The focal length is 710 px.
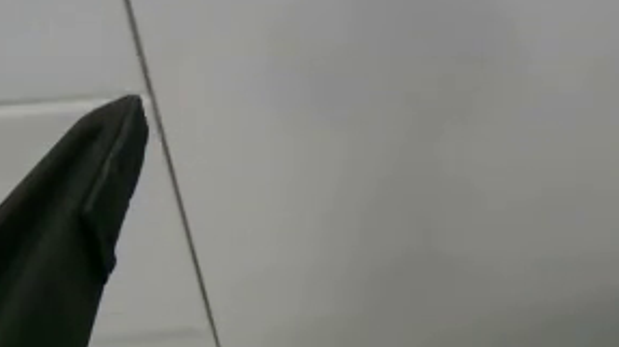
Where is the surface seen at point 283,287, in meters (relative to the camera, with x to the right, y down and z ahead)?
(-0.018, 0.081, 0.510)

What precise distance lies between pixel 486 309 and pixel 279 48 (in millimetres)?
296

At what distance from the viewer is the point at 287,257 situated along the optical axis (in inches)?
19.18

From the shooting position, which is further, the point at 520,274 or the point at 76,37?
the point at 520,274

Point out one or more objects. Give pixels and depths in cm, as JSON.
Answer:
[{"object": "shut white cabinet door", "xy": [432, 87], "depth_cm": 39.2}]

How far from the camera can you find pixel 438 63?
0.382 metres

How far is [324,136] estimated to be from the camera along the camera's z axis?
0.413 m

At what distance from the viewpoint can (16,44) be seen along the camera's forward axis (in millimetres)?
360

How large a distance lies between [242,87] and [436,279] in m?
0.223

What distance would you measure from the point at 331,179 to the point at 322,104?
0.060m

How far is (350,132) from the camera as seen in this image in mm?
412

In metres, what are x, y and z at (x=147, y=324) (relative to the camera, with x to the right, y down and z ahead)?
(-0.117, 0.110, 0.527)

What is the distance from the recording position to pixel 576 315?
568mm

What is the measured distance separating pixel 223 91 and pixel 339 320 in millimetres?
233

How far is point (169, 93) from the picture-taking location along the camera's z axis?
38.5cm

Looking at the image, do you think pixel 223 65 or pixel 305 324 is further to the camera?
pixel 305 324

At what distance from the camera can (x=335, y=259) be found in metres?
0.493
